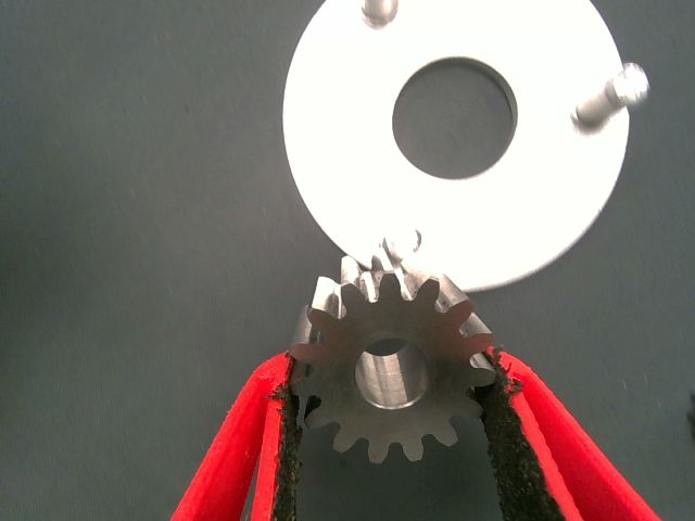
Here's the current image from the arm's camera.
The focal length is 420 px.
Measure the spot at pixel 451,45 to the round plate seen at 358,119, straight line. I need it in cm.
Straight line: 4.7 cm.
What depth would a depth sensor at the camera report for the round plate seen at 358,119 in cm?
Roughly 16.9 cm from the viewpoint.
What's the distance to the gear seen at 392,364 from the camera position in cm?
Its depth is about 10.0 cm.
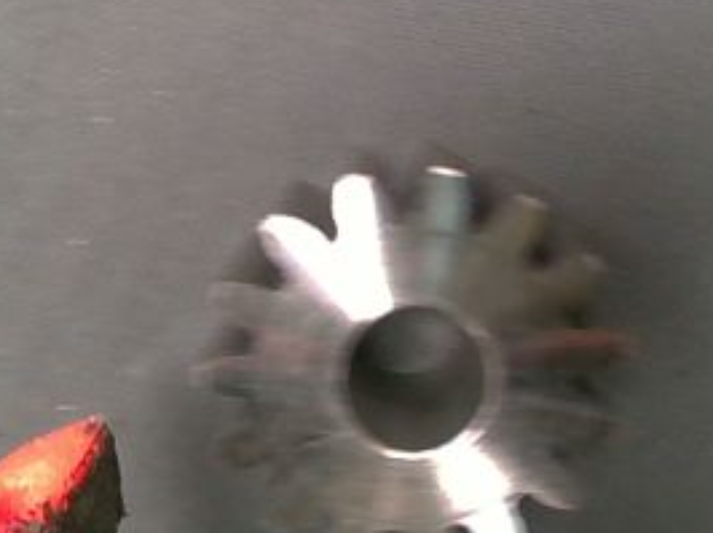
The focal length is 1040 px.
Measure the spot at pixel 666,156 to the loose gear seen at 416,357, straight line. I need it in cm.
Straight line: 3.9 cm.
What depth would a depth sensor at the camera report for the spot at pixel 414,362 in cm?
Roughly 11.2 cm from the viewpoint.
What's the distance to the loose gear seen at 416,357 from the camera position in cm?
Its depth is about 11.2 cm.
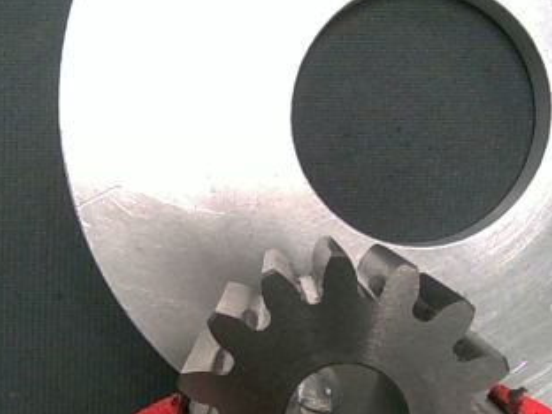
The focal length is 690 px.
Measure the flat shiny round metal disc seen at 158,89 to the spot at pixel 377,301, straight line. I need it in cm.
Straight line: 6.9 cm.
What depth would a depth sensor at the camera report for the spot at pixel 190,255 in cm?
Roughly 13.0 cm from the viewpoint.
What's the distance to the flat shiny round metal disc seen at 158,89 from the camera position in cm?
Its depth is about 12.9 cm.
